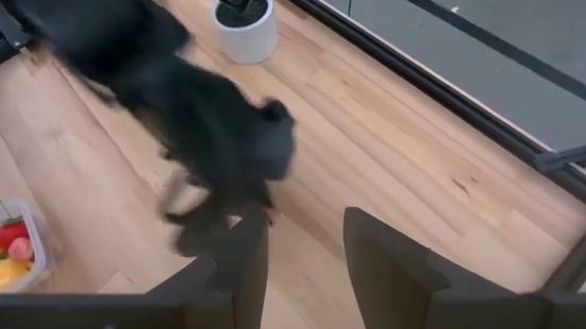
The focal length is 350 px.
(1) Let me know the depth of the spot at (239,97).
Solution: 9.2 inches.
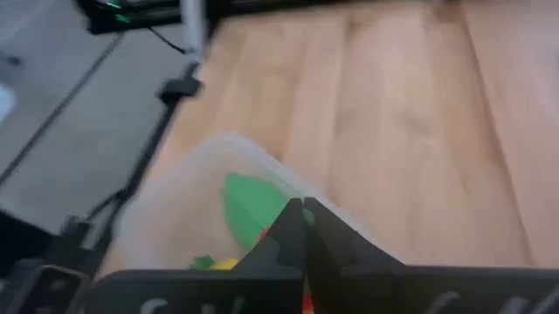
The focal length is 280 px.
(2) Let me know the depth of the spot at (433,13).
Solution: 13.7 inches.
